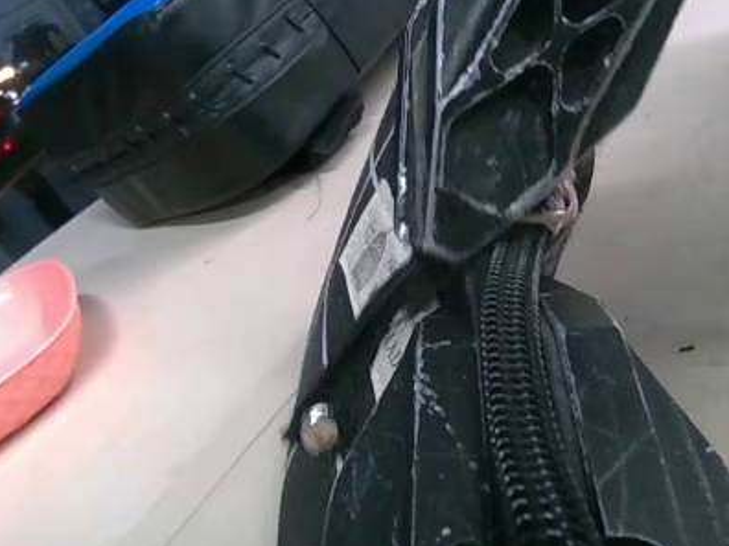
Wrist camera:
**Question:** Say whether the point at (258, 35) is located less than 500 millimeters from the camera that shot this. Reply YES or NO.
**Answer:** YES

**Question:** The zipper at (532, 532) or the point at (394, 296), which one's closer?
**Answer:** I'd say the zipper at (532, 532).

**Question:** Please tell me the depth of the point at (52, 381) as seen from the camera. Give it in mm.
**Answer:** Somewhere near 331 millimeters.

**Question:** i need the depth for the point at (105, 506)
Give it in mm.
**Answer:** 257 millimeters from the camera.

